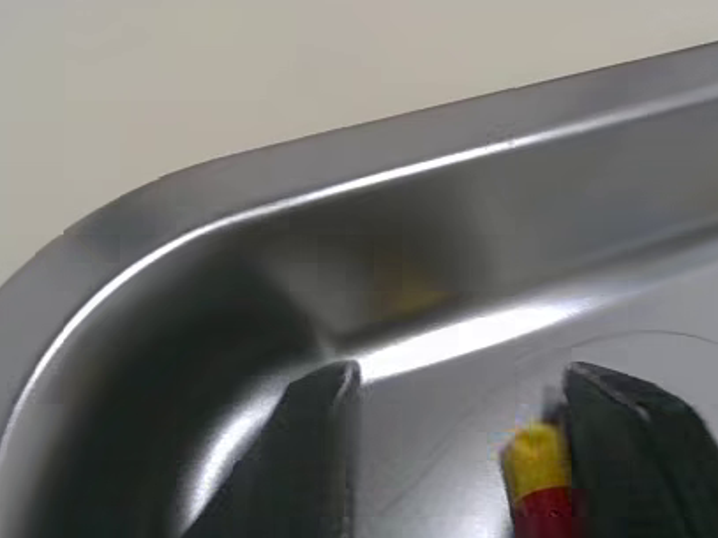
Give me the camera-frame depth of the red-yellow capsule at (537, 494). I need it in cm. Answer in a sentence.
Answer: I'd say 9.3 centimetres.
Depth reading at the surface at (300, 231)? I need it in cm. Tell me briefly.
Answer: Roughly 9.0 centimetres.
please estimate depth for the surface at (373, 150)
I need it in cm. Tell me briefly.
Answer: Roughly 9.4 centimetres from the viewpoint.
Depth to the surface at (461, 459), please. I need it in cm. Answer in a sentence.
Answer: I'd say 9.6 centimetres.
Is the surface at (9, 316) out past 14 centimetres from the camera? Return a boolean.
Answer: false
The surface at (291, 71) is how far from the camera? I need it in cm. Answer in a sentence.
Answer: It's 13.6 centimetres away.
